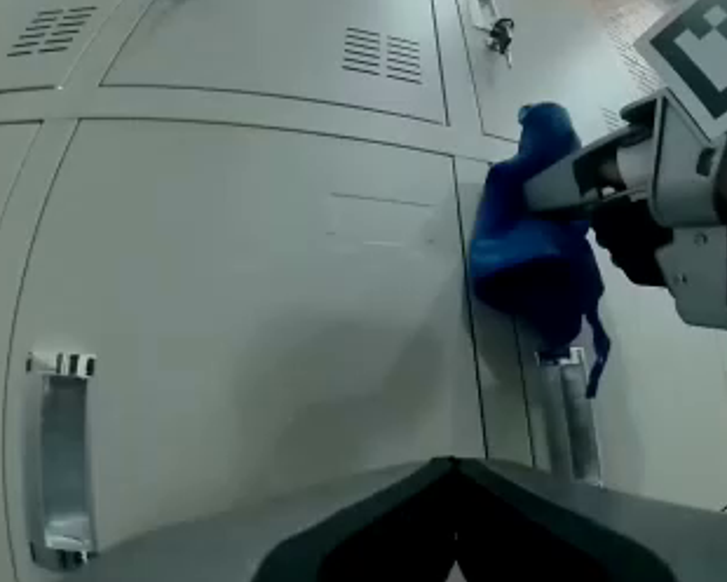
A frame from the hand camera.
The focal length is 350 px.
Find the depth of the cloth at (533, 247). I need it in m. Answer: 0.185 m
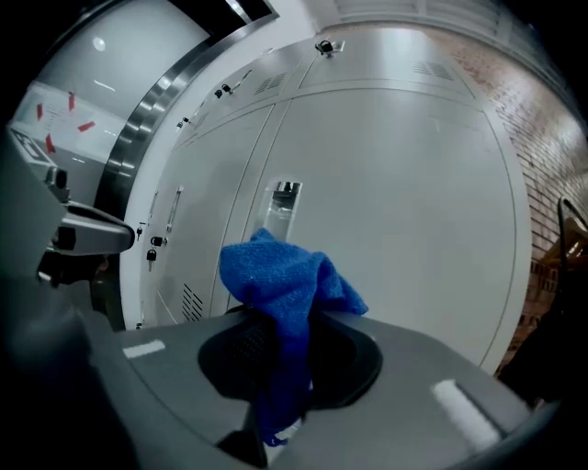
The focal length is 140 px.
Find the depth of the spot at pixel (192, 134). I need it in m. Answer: 0.328 m
